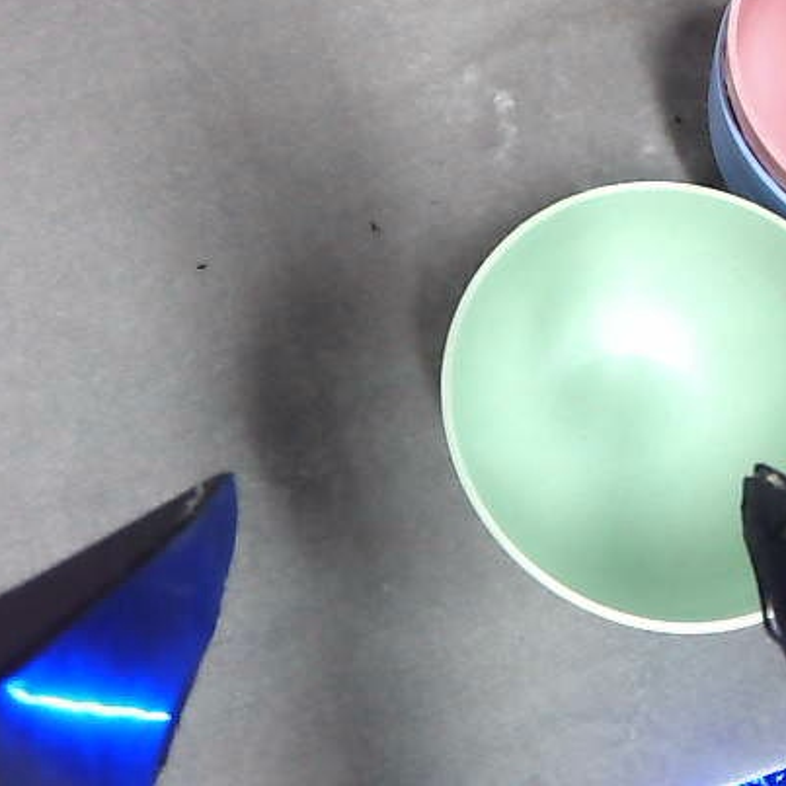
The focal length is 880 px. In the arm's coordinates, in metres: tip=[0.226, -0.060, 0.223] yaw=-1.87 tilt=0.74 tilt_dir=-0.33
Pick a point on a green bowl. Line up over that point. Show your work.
Green bowl: at (671, 402)
Where the gripper would land: (482, 608)
Gap right in the picture ≈ 0.077 m
Gap up in the picture ≈ 0.078 m
Picture right, in the arm's axes = (cos(yaw), sin(yaw)) = (cos(-1.87), sin(-1.87)) = (-0.295, -0.956)
Picture up, in the arm's axes = (-sin(yaw), cos(yaw)) = (0.956, -0.295)
Move = gap right × picture right + gap up × picture up = 0.077 × (-0.295, -0.956) + 0.078 × (0.956, -0.295) = (0.052, -0.097) m
Target = tip + move = (0.226, -0.060) + (0.052, -0.097) = (0.278, -0.157) m
Length of the move = √(0.052² + (-0.097)²) = 0.110 m
Already lined up (within 0.02 m)? 0.110 ≥ 0.02, so no
